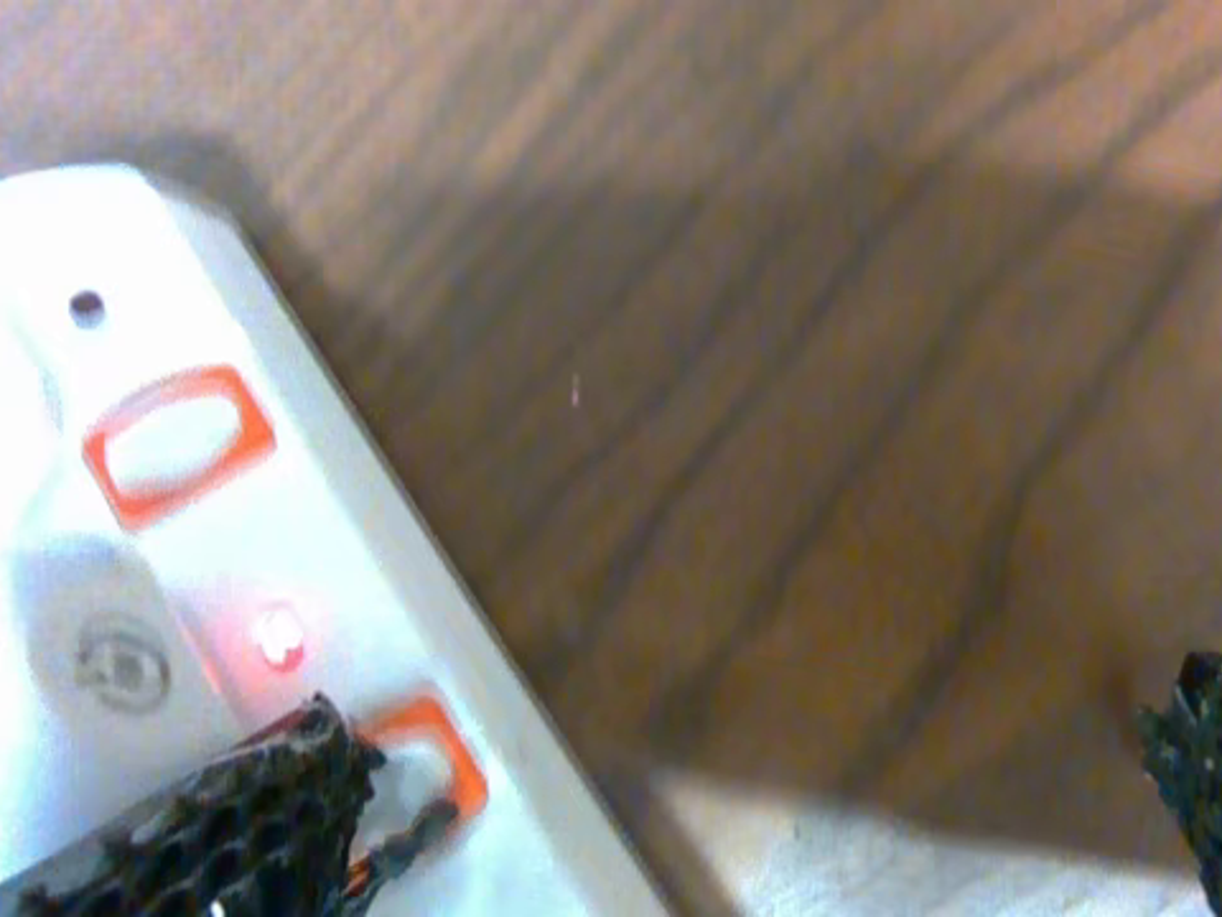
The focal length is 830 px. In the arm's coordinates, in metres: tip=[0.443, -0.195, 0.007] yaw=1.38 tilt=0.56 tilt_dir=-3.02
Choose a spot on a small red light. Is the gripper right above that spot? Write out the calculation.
Small red light: at (276, 627)
Where the gripper would land: (750, 721)
Gap right in the image ≈ -0.057 m
Gap up in the image ≈ 0.014 m
Image right, in the arm's axes = (cos(yaw), sin(yaw)) = (cos(1.38), sin(1.38)) = (0.190, 0.982)
Image up, in the arm's axes = (-sin(yaw), cos(yaw)) = (-0.982, 0.190)
Move = gap right · image right + gap up · image up = -0.057 · (0.190, 0.982) + 0.014 · (-0.982, 0.190) = (-0.025, -0.053) m
Goal = tip + move = (0.443, -0.195) + (-0.025, -0.053) = (0.418, -0.248) m
Length of the move = √((-0.025)² + (-0.053)²) = 0.059 m
Lined up (within 0.02 m)? 0.059 ≥ 0.02, so no
